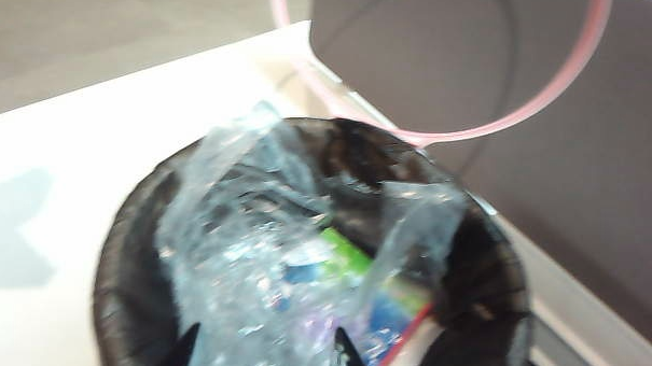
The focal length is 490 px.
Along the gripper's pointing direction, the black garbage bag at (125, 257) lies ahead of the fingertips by 14.0 cm.
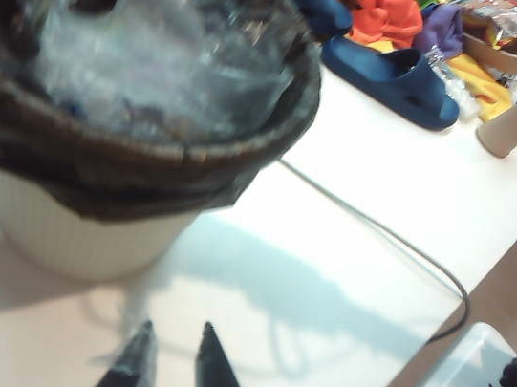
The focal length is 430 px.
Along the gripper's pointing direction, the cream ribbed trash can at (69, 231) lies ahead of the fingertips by 19.4 cm.
